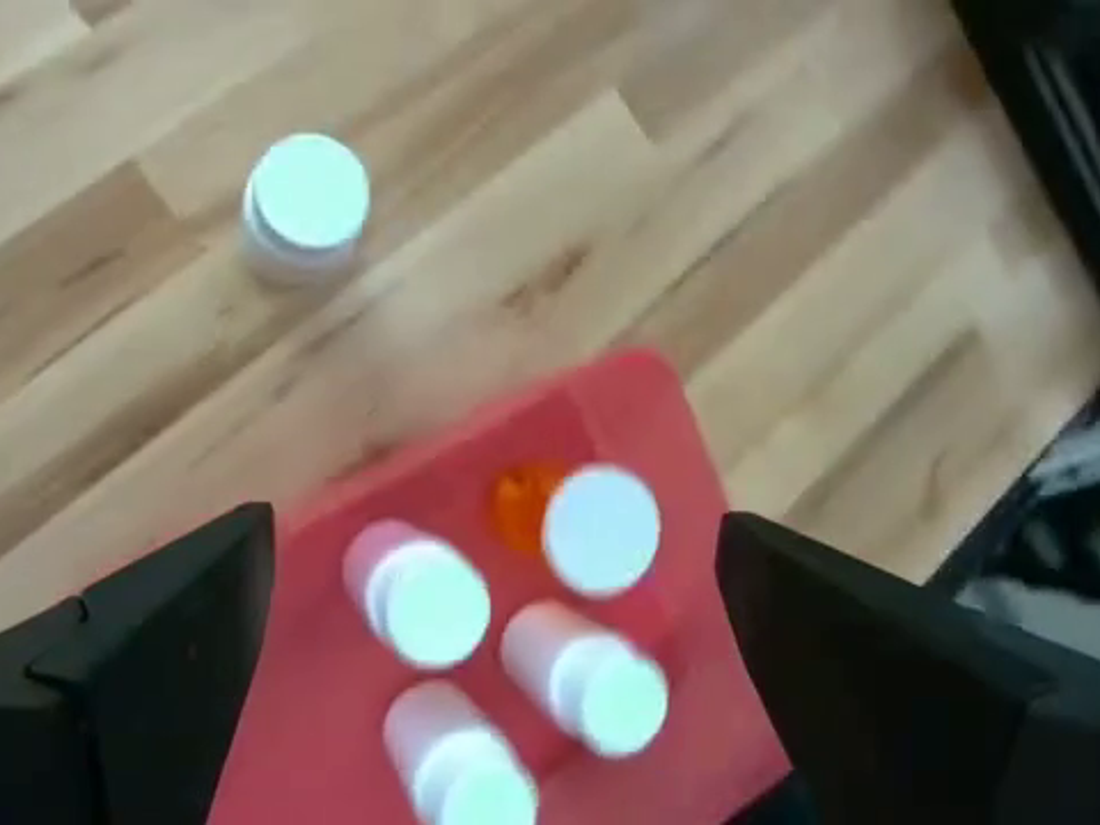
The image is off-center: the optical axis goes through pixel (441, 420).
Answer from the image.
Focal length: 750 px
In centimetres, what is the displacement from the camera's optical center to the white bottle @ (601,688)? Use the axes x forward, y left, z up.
(26.5, -5.8, -9.6)
